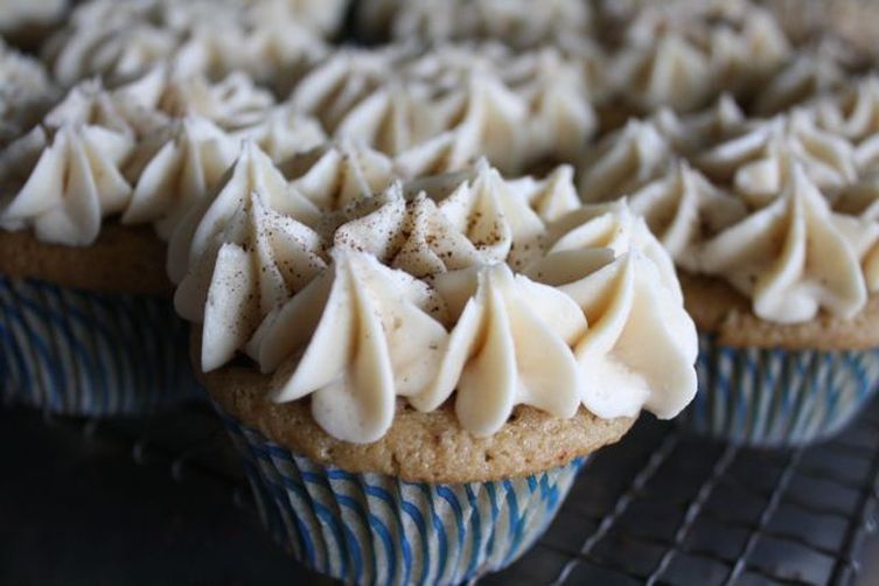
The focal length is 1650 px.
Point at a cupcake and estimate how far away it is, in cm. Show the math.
Position in the image: (428, 361)
Edges: (204, 384), (695, 333)
Span in the image = sqrt((695 - 204)^2 + (384 - 333)^2) = 494 px
True span: about 7.3 cm
Depth = focal length * true span / span in the image = 1650 * 7.3 / 494 = 24.4 cm
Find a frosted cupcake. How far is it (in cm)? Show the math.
Position in the image: (452, 105)
Edges: (291, 96), (594, 114)
Span in the image = sqrt((594 - 291)^2 + (114 - 96)^2) = 304 px
True span: about 6.3 cm
Depth = focal length * true span / span in the image = 1650 * 6.3 / 304 = 34.2 cm
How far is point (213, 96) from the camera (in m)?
0.32
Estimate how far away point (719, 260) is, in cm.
29.2
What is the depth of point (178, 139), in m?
0.29
